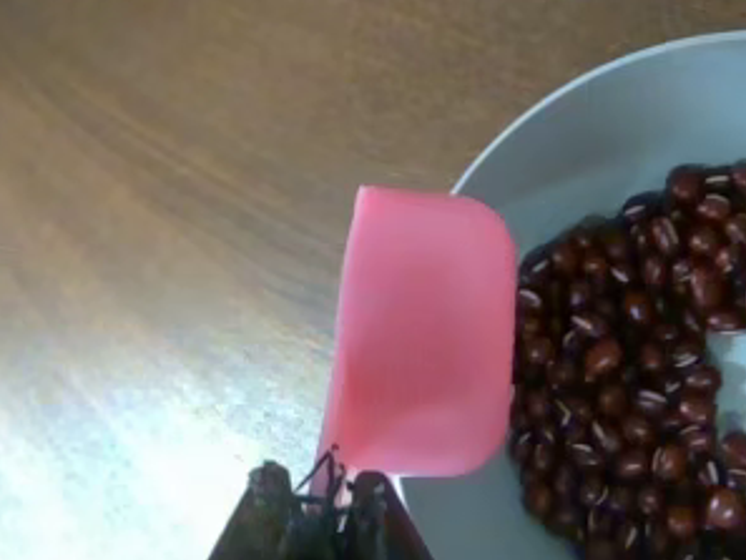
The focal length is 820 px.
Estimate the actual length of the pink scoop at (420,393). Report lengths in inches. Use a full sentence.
Based on the photo, the length of the pink scoop at (420,393) is estimated at 1.5 in.
